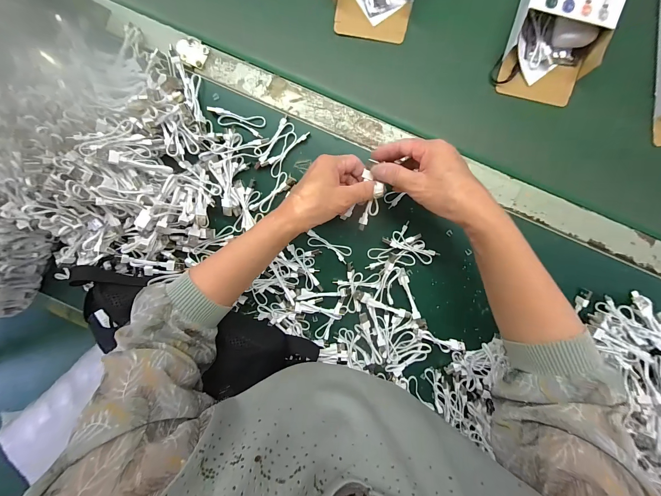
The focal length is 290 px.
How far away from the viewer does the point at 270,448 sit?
0.742 feet

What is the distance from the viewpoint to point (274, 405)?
26.1 centimetres

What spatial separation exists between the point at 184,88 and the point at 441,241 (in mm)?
405

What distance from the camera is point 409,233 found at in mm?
399

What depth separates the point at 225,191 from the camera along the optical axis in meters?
0.385

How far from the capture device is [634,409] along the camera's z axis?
349 mm

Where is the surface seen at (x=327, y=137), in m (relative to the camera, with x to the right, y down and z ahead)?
(-0.004, -0.152, 0.394)

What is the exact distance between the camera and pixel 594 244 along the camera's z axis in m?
0.387

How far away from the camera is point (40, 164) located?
332mm

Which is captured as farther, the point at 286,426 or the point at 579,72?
the point at 579,72

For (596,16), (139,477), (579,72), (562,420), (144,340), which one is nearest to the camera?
(139,477)

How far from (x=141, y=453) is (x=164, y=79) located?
390 mm

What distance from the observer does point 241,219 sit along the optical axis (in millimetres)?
407

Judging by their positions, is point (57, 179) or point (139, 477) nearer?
point (139, 477)

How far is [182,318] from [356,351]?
24.4 cm

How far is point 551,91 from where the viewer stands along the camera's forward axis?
0.371 meters

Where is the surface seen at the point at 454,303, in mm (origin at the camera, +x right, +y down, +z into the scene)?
(177, 79, 411)

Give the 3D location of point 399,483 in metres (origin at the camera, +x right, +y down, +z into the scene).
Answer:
(0.054, 0.184, 0.224)

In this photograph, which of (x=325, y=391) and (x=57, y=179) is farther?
(x=57, y=179)

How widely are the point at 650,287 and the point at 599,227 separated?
101 millimetres

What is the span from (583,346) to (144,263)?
51.5cm

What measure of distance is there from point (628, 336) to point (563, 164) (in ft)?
0.929

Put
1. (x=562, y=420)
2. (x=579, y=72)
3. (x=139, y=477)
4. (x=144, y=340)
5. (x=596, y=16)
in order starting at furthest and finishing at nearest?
1. (x=579, y=72)
2. (x=596, y=16)
3. (x=144, y=340)
4. (x=562, y=420)
5. (x=139, y=477)
